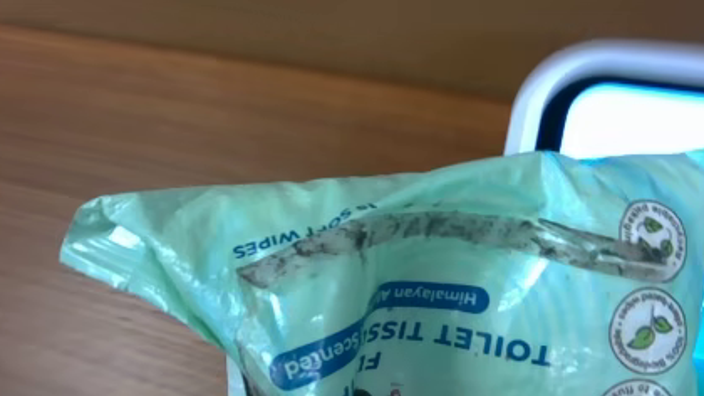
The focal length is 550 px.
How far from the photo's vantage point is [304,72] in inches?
11.16

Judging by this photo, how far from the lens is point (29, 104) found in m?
0.296

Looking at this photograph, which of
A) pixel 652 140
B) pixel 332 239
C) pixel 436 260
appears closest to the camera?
pixel 332 239

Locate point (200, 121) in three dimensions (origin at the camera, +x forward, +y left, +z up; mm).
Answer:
(277, 78, 39)

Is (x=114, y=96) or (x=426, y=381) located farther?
(x=114, y=96)

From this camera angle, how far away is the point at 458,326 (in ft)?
0.330

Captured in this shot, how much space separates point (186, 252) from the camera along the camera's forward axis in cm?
7.9

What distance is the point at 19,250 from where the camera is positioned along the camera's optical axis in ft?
0.829

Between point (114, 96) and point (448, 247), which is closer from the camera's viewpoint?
point (448, 247)

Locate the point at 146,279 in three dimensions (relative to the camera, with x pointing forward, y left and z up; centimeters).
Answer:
(8.1, 3.1, -1.2)

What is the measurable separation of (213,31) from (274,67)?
0.137 ft

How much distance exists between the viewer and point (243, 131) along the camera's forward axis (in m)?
0.271

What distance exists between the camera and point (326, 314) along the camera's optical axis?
7.4 cm

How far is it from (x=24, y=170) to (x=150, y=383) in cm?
14.0

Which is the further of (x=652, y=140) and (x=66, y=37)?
(x=66, y=37)

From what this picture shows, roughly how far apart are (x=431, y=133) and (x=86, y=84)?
0.194m

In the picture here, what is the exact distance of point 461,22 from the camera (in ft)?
0.879

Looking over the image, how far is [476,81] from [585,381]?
0.620 feet

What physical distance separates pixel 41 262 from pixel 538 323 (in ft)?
0.770

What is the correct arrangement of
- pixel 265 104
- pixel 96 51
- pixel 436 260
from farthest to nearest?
1. pixel 96 51
2. pixel 265 104
3. pixel 436 260

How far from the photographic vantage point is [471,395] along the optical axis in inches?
3.94

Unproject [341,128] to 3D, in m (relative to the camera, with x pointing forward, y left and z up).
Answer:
(0.266, 0.006, 0.034)
